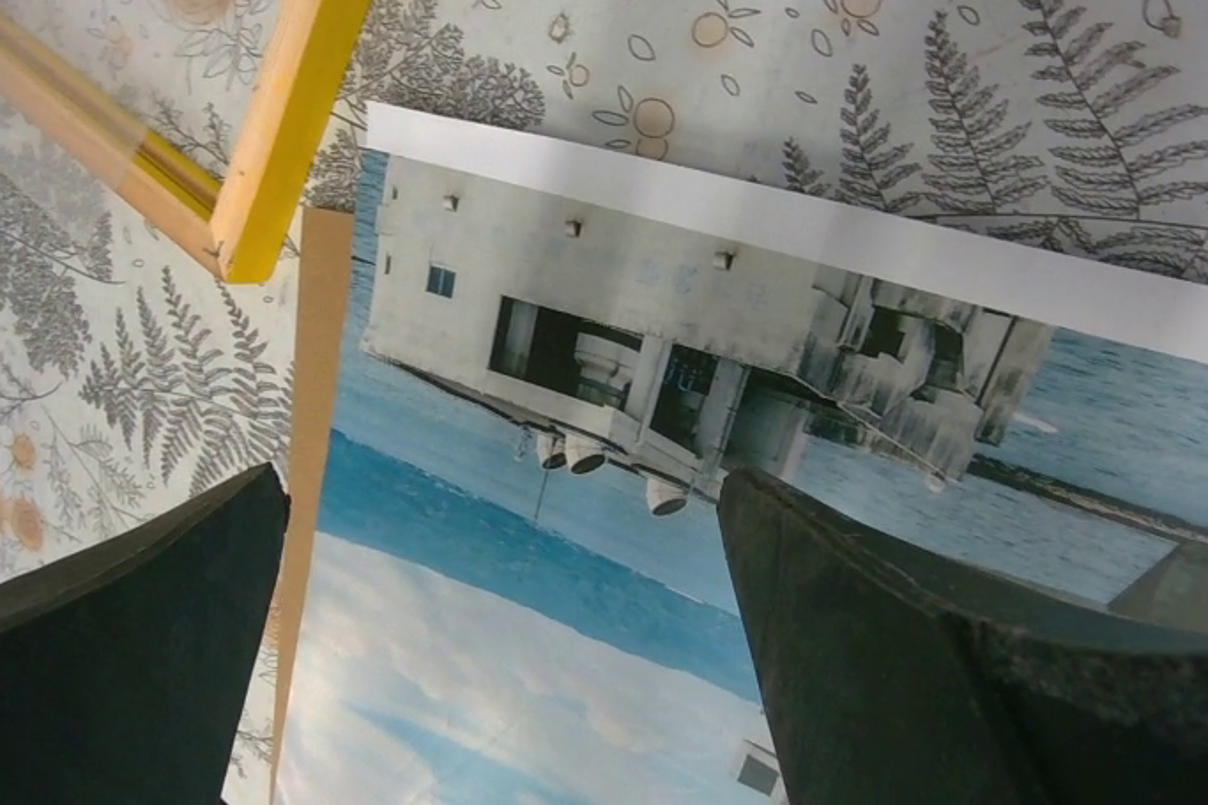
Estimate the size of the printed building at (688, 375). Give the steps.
Real span ≈ 16.8 cm
Opposite edges: (374, 295), (974, 449)
Span in pixels = √((974 - 374)² + (449 - 295)²) = 619 px
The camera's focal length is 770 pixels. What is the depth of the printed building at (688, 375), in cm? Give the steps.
Distance = focal length × real span / span in pixels = 770 × 16.8 / 619 = 20.9 cm
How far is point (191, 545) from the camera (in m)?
0.11
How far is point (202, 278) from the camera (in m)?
0.29
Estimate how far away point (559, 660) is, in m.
0.23
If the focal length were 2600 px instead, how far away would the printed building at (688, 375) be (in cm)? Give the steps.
Distance = focal length × real span / span in pixels = 2600 × 16.8 / 619 = 70.6 cm
